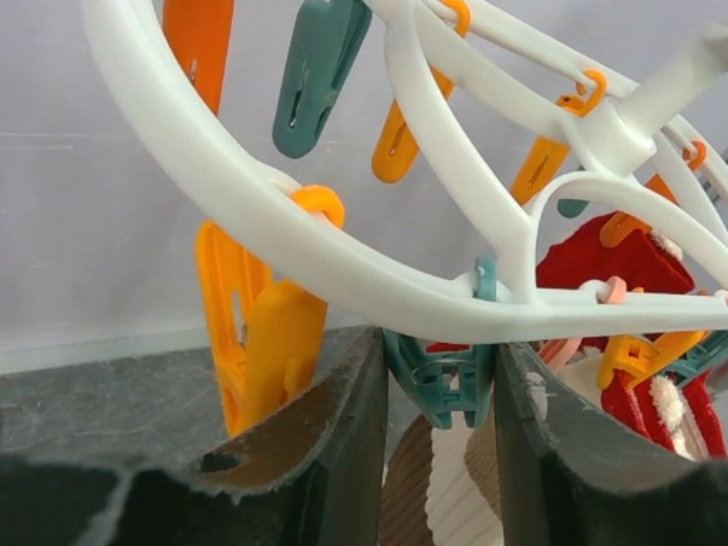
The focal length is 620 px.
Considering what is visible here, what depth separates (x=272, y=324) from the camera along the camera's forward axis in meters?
0.130

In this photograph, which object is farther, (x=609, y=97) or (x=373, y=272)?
(x=609, y=97)

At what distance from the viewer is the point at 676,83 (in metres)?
0.168

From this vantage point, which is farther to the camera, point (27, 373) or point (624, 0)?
point (27, 373)

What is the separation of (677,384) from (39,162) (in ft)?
1.400

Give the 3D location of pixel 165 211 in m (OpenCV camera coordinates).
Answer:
(-0.157, -0.050, 0.520)

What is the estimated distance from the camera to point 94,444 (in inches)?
21.73

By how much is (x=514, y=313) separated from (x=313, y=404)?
43 millimetres

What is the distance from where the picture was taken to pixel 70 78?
1.343 feet

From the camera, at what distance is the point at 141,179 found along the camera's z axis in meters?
0.489

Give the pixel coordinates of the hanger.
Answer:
(157, 98)

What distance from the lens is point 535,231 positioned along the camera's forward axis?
0.126 m

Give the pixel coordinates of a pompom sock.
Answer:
[612, 256]

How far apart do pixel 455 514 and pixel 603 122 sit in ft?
0.527

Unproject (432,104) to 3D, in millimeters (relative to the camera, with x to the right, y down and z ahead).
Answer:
(16, -39, 142)

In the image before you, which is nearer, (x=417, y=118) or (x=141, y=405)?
(x=417, y=118)

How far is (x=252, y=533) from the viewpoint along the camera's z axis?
0.158ft

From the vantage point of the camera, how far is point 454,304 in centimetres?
11.0

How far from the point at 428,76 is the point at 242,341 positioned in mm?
76
